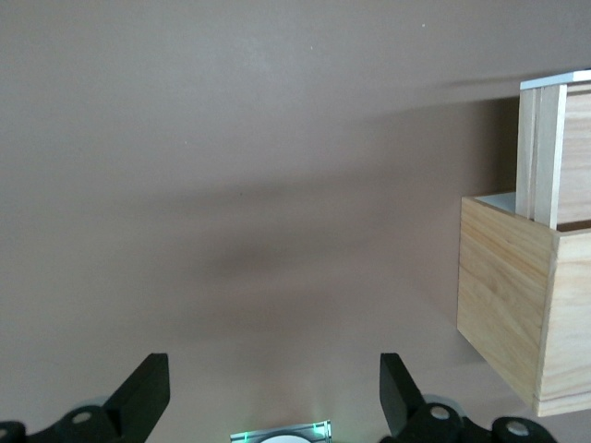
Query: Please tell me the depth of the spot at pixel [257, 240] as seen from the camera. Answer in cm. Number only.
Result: 57.3
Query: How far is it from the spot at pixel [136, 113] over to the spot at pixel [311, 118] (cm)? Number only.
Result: 24.8
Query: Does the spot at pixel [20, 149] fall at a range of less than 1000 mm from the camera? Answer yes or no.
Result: Yes
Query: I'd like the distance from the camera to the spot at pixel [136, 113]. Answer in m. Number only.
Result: 0.498
